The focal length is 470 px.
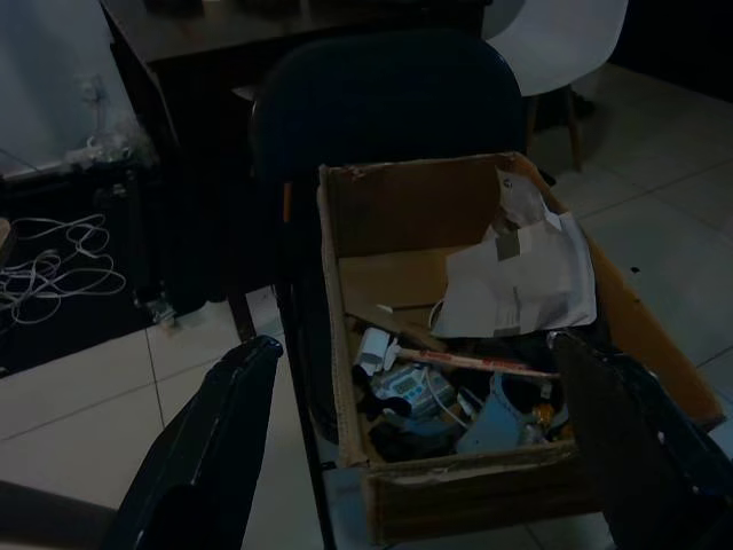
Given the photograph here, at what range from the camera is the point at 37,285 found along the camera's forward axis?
1.309m

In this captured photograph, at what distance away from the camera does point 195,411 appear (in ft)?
0.251

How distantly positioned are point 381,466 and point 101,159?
152.9cm

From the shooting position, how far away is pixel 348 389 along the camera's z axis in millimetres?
429

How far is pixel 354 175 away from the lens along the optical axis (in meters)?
0.691

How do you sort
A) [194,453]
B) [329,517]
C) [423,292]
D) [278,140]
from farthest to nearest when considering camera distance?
[329,517], [423,292], [278,140], [194,453]

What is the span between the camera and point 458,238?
809 millimetres

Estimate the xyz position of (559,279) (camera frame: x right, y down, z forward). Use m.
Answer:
(0.219, 0.001, 0.544)

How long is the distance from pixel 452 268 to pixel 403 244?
5.16 inches

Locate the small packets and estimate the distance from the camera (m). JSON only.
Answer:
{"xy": [415, 391], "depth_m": 0.586}

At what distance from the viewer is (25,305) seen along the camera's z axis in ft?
4.157

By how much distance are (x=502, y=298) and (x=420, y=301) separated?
14.6cm

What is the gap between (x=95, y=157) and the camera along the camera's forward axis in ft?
4.872

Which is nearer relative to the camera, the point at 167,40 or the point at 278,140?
the point at 278,140

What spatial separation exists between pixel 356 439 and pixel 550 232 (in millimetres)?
349

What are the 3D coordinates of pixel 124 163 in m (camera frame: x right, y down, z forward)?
(-0.827, -0.383, 1.534)

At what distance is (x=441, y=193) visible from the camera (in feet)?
2.418

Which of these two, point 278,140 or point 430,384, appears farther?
point 278,140
